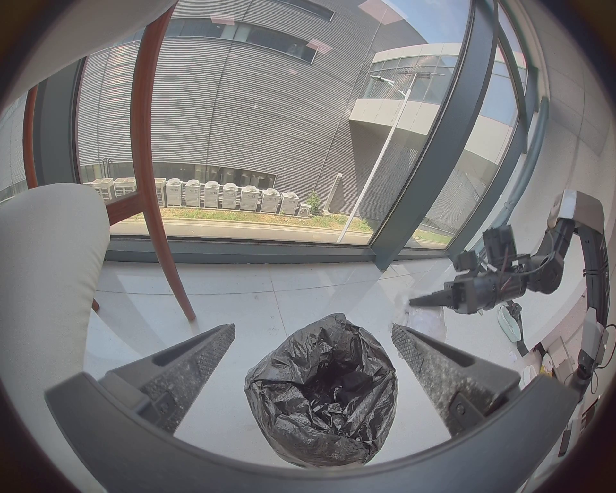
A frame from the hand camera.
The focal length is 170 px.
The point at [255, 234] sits 68.0 cm from the camera.
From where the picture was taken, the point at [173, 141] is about 36.2 cm away.
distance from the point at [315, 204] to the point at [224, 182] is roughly 37.0 cm
